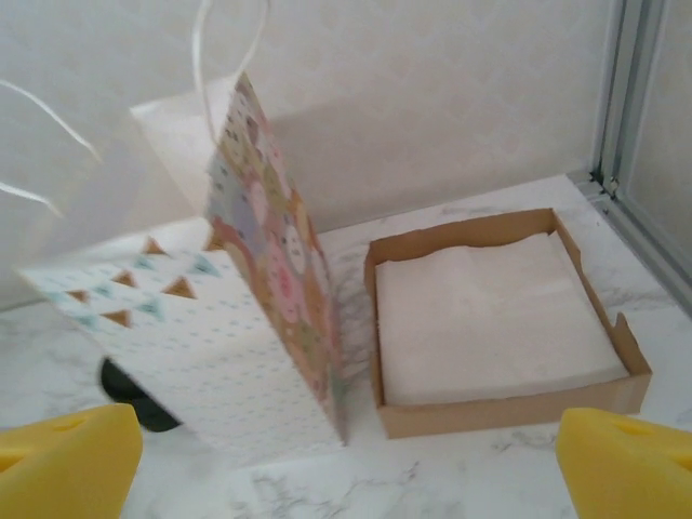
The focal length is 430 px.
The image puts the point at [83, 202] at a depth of 0.279 m.
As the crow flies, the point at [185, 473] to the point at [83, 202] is 0.269 m.
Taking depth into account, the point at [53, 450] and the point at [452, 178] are 0.583 m apart.
